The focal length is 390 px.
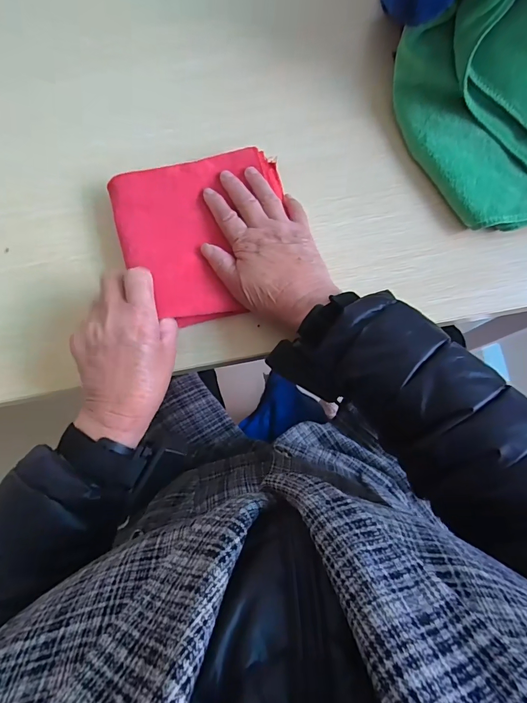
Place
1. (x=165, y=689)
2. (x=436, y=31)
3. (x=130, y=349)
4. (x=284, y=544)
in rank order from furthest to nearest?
(x=436, y=31) > (x=130, y=349) > (x=284, y=544) > (x=165, y=689)

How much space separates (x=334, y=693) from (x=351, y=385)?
184 millimetres

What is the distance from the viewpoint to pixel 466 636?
13.1cm

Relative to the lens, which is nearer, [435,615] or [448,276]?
[435,615]

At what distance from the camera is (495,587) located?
0.161 metres

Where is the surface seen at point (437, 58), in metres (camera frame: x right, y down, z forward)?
(0.172, -0.289, 0.384)

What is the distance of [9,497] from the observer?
27.5 centimetres

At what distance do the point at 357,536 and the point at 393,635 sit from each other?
0.123 feet

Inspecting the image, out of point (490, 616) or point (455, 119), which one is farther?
point (455, 119)

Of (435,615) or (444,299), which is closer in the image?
(435,615)

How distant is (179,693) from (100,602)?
6.5 centimetres

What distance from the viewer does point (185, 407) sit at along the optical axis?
51.6 centimetres

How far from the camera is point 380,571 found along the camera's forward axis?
0.481ft

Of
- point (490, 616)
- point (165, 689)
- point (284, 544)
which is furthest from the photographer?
point (284, 544)

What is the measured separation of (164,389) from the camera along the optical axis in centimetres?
33.2

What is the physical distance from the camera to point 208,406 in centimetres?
52.9

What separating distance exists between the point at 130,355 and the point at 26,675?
196 mm

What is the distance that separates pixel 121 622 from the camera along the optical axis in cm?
14.9

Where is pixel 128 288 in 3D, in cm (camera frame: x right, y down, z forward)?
(-10.6, -5.0, 30.8)

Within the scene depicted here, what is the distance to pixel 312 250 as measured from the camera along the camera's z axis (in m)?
0.358

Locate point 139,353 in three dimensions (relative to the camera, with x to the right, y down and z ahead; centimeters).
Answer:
(-9.7, 0.1, 30.4)

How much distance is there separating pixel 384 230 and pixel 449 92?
150 millimetres

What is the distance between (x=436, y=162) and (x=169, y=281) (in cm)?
29.1
